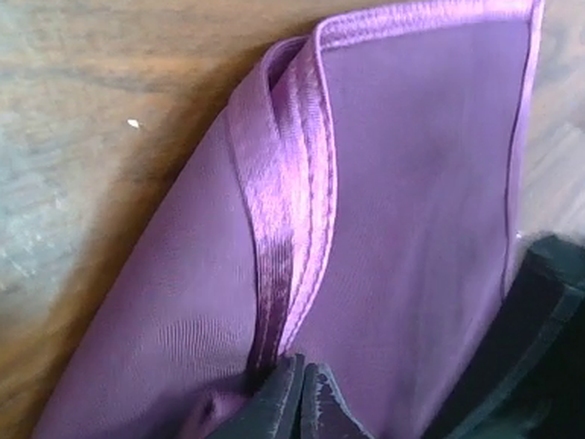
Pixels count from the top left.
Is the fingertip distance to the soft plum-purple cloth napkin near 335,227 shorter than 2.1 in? yep
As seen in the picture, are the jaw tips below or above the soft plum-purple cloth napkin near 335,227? below
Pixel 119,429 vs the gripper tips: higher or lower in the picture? lower
